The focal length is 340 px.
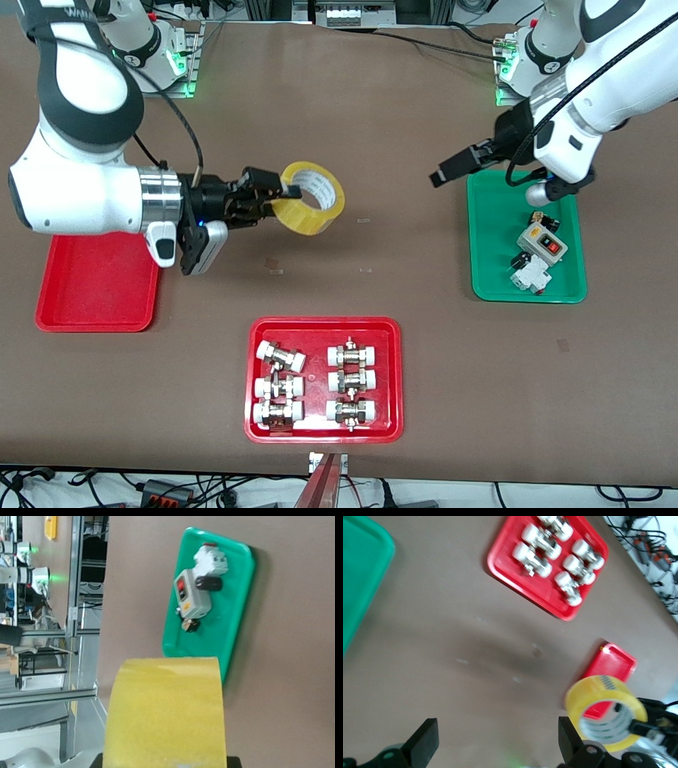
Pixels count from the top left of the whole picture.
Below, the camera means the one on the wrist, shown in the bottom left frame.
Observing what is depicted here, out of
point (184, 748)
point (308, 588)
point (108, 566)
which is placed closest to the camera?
point (184, 748)

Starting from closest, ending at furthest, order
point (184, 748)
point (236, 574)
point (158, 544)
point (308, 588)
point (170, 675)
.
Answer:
point (184, 748), point (170, 675), point (308, 588), point (236, 574), point (158, 544)

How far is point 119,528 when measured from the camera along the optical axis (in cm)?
127.5

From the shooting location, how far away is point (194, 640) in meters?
0.818

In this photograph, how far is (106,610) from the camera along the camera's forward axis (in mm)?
1432

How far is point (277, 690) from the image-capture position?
592 mm

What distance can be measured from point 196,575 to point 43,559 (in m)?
2.394

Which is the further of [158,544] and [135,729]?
[158,544]

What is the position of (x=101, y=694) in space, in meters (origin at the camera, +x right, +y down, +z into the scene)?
(-0.287, 0.232, 1.529)

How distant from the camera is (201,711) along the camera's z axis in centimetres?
13.8

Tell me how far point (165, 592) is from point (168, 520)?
0.195 meters

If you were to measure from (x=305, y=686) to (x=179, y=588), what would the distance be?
0.369 meters

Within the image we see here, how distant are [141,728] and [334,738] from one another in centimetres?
45.3

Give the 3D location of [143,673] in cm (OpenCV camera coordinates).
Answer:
(-1.1, 1.5, 16.1)

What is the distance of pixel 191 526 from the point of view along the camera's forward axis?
32.81 inches

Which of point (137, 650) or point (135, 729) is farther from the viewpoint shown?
point (137, 650)

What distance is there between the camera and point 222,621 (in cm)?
71.6

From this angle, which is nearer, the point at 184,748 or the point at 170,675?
the point at 184,748

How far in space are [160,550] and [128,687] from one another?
878 mm

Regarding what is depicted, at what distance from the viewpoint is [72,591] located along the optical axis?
2049 millimetres

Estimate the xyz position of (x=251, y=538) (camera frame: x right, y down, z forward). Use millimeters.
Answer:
(160, -196, 644)

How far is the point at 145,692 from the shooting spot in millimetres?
148

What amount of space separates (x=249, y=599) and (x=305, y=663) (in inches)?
7.01
